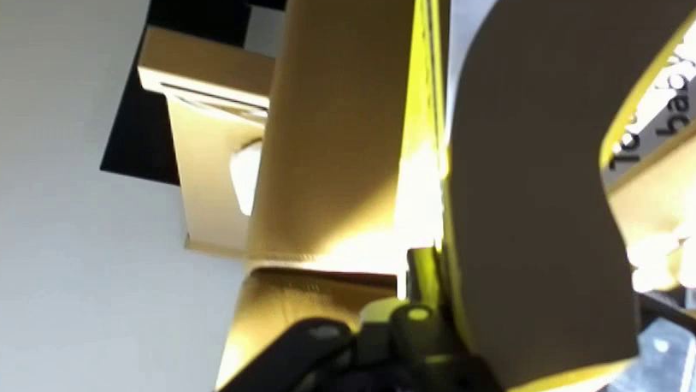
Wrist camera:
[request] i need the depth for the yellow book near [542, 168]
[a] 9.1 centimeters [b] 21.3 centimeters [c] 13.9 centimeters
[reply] [c] 13.9 centimeters
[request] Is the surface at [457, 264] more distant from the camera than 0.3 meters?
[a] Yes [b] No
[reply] [b] No
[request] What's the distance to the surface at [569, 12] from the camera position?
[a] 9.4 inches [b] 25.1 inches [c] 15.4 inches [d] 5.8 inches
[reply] [d] 5.8 inches
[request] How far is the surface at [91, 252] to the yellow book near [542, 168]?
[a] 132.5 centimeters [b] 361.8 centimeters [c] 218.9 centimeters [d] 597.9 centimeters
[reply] [c] 218.9 centimeters
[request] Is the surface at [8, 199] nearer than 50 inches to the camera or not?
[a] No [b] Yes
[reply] [a] No
